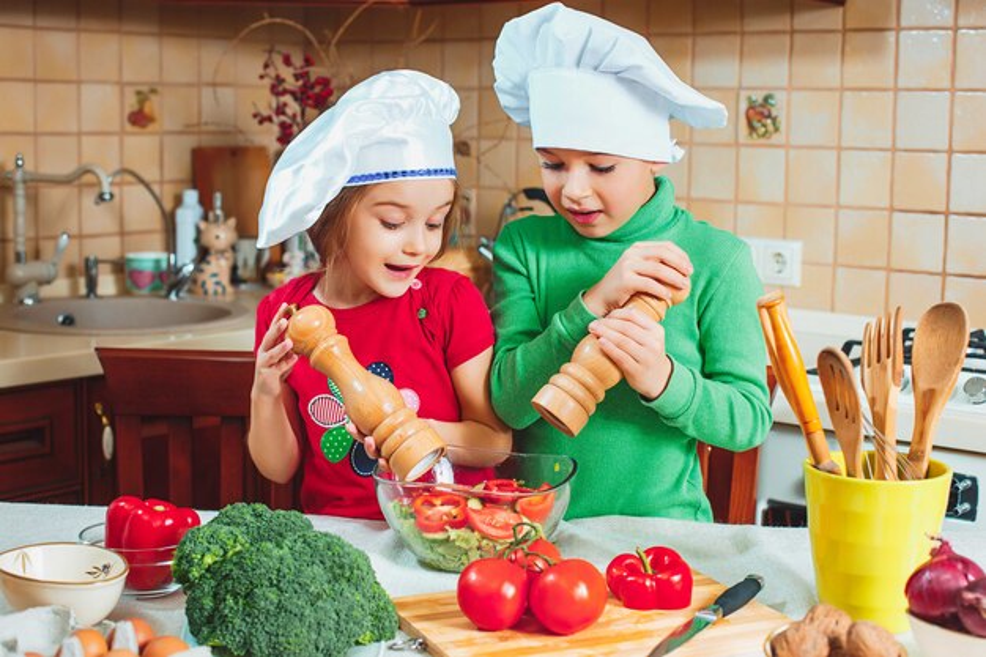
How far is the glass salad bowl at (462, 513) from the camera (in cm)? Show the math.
Opposite edges: (378, 502), (576, 474)
True size ≈ 18.3 cm
Apparent size = √((576 - 378)² + (502 - 474)²) = 200 px
Focal length ≈ 1350 px
Distance from the camera = focal length × true size / apparent size = 1350 × 18.3 / 200 = 123.5 cm
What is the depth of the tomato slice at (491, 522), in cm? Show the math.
Opposite edges: (467, 508), (522, 521)
True size ≈ 5.1 cm
Apparent size = √((522 - 467)² + (521 - 508)²) = 57 px
Distance from the camera = focal length × true size / apparent size = 1350 × 5.1 / 57 = 120.8 cm
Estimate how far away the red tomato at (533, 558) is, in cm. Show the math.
Opposite edges: (520, 567), (550, 542)
True size ≈ 3.4 cm
Apparent size = √((550 - 520)² + (567 - 542)²) = 39 px
Distance from the camera = focal length × true size / apparent size = 1350 × 3.4 / 39 = 117.7 cm
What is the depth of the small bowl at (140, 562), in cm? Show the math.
Opposite edges: (77, 538), (171, 567)
True size ≈ 8.5 cm
Apparent size = √((171 - 77)² + (567 - 538)²) = 98 px
Distance from the camera = focal length × true size / apparent size = 1350 × 8.5 / 98 = 117.1 cm
